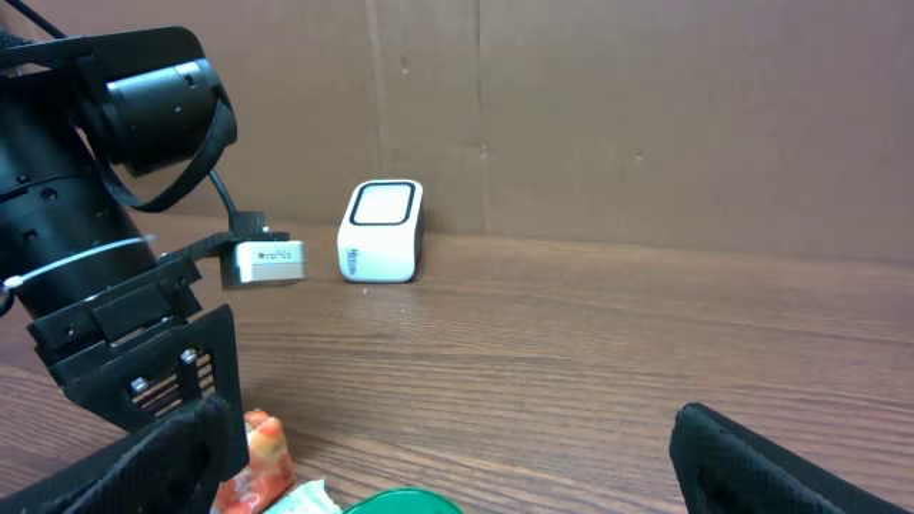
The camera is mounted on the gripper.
Query: In this picture, how far from the camera is the orange pack in mm? Answer in a sentence.
Result: The distance between the lens and the orange pack is 272 mm.
Query: Quick one: lateral offset from the jaws to the orange pack in mm? Answer in a sentence.
Result: The lateral shift required before the jaws line up with the orange pack is 114 mm left.
